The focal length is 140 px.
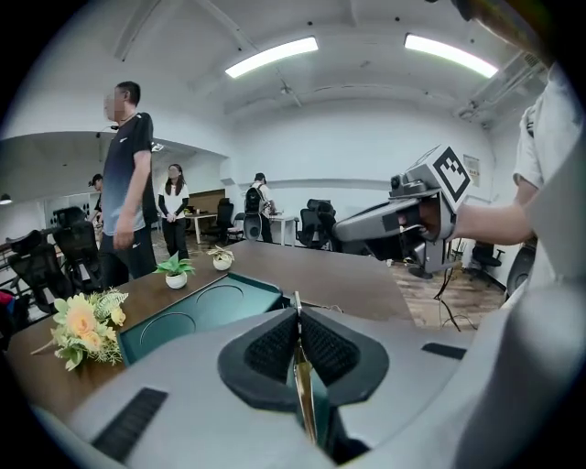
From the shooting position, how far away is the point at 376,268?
49.1 centimetres

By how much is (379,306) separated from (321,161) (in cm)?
252.4

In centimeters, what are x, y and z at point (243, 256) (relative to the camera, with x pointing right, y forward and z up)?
(-23.7, 59.4, -9.0)

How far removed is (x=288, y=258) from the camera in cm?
58.7

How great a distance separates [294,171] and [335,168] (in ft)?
2.525

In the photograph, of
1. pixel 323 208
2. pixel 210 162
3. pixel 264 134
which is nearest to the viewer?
pixel 323 208

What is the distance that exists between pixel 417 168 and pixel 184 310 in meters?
0.401

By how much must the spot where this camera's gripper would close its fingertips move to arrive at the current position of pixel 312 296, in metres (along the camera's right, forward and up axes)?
(0.035, 0.230, -0.103)

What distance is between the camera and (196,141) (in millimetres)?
1934

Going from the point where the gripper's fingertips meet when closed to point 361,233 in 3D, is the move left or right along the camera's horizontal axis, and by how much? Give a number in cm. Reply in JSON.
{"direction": "right", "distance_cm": 7.0}

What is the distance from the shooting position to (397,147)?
5.948ft

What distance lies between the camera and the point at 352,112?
73.90 inches

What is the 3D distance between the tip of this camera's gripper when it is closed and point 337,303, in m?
0.250

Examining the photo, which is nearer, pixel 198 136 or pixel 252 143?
pixel 198 136

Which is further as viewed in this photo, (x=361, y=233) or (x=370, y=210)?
(x=370, y=210)

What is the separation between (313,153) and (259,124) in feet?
4.737

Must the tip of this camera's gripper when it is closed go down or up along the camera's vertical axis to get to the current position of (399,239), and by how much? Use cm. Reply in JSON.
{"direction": "up", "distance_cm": 4.8}

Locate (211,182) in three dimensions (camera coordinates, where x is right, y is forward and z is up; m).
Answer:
(-2.315, 3.288, 1.458)

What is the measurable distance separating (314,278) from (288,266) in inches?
4.86

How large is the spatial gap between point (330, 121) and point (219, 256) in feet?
9.307

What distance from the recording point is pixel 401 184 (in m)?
0.163

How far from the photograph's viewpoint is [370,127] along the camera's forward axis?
1872 millimetres

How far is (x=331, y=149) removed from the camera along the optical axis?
218.2 centimetres

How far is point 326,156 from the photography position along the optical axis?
7.354 ft

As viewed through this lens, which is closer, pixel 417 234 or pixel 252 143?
pixel 417 234

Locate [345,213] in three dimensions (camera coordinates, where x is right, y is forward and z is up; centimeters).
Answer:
(90.6, 242.5, 40.6)

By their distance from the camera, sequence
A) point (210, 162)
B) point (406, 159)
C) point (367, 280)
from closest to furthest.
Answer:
point (367, 280) < point (406, 159) < point (210, 162)
